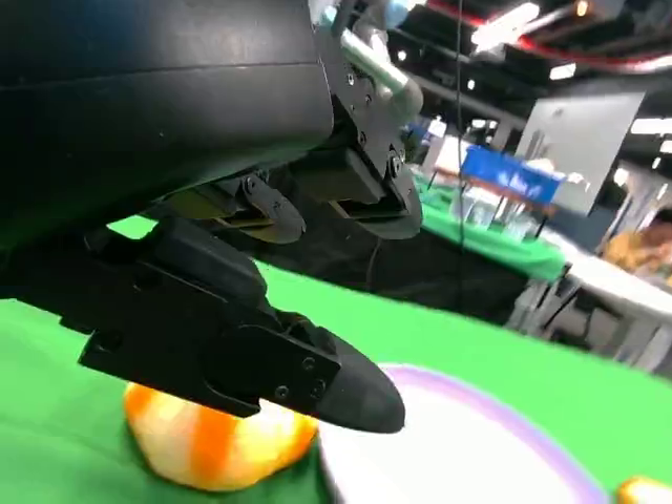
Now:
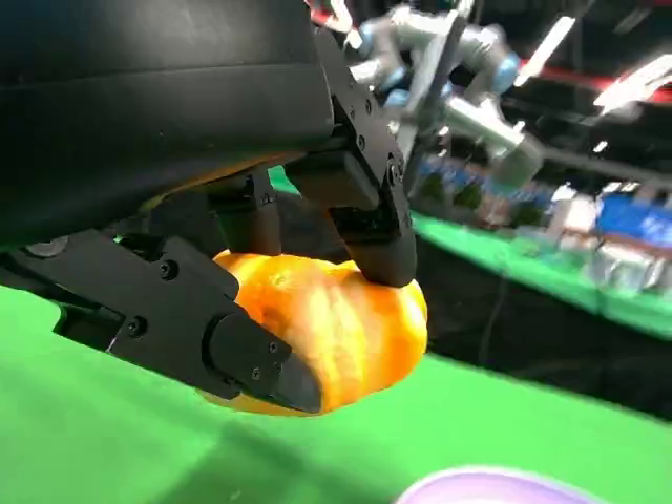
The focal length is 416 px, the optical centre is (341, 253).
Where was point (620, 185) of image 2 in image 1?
[483, 123]
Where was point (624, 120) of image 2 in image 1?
[494, 59]
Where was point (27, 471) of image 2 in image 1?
[39, 403]
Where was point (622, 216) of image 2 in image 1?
[480, 163]
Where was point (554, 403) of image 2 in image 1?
[424, 318]
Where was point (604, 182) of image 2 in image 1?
[470, 118]
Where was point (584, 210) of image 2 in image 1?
[453, 148]
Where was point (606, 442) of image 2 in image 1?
[456, 343]
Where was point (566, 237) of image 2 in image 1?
[438, 174]
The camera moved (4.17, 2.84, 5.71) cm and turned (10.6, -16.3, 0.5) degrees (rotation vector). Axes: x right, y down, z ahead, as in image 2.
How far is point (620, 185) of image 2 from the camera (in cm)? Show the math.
Match in image 1: (483, 123)
Lens distortion: small
Without the rotation = (483, 123) rotated by (-10.6, 16.3, -0.5) degrees = (623, 189)
Parallax in y = 189 - 185 = 4 px, too small to triangulate
Depth ~ 508.4 cm
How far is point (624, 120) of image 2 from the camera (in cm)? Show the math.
Match in image 1: (494, 59)
Lens distortion: small
Without the rotation = (494, 59) rotated by (-10.6, 16.3, -0.5) degrees = (629, 122)
Parallax in x = 629 - 624 = 5 px, too small to triangulate
Depth ~ 496.7 cm
